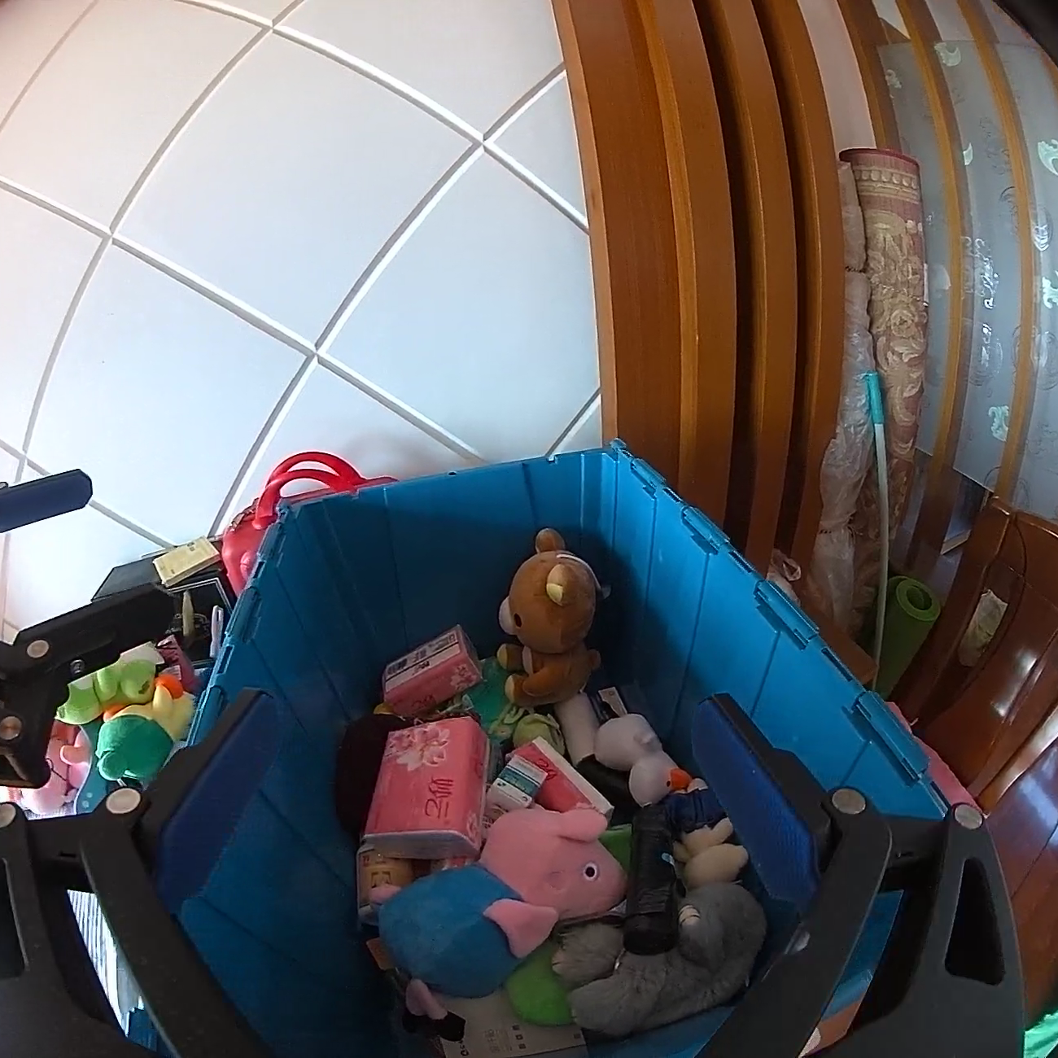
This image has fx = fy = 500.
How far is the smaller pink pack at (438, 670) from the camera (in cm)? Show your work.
Physical span ≈ 13.1 cm
Edge pixels: (382, 704), (474, 649)
Apparent span = √((474 − 382)² + (704 − 649)²) = 107 px
Distance from the camera = focal length × physical span / apparent span = 500 × 13.1 / 107 = 61.2 cm
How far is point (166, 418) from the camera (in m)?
0.68
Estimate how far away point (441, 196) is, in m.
0.61
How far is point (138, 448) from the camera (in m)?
0.69
